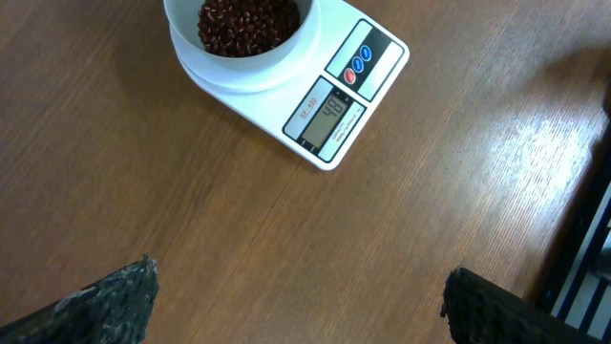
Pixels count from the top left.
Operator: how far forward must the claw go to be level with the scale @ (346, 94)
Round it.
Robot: About 9 in.
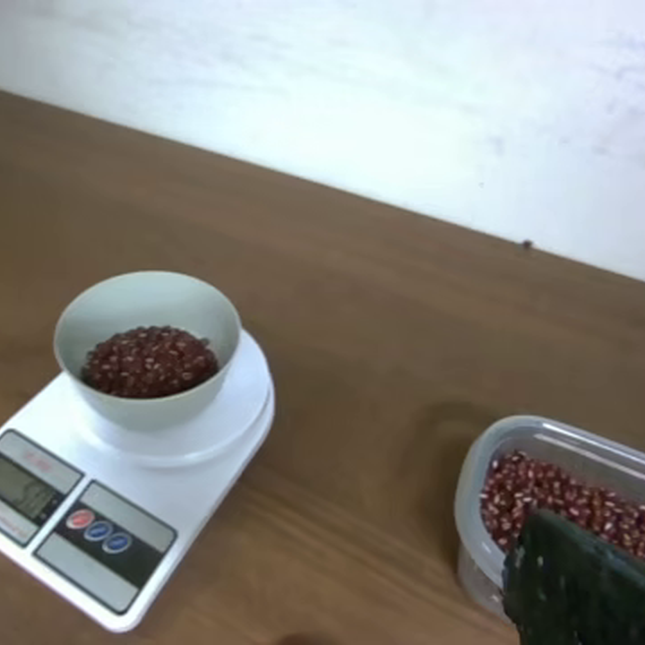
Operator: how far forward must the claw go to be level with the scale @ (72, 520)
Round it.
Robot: About 8 in.
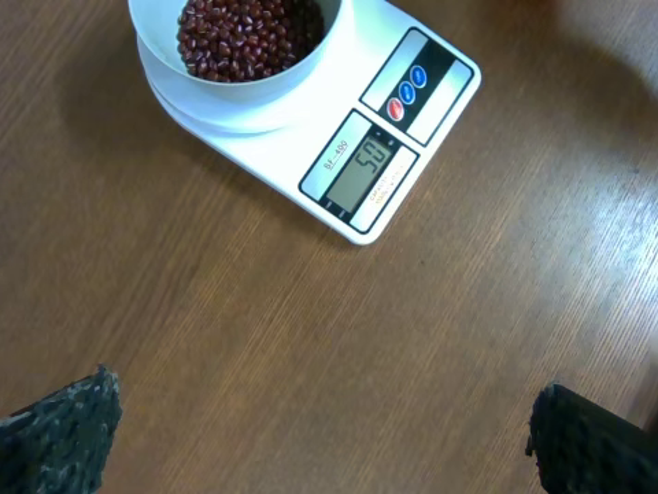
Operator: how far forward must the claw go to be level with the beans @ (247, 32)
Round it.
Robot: About 9 in.
